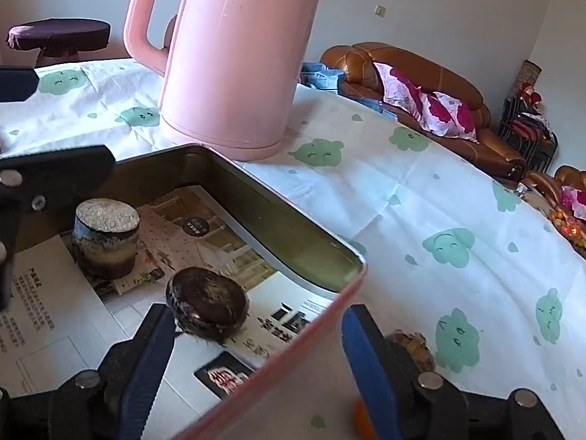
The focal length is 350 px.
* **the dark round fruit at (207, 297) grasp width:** 41 mm
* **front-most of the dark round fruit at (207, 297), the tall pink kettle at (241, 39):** The dark round fruit
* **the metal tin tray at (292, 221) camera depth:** 213 mm
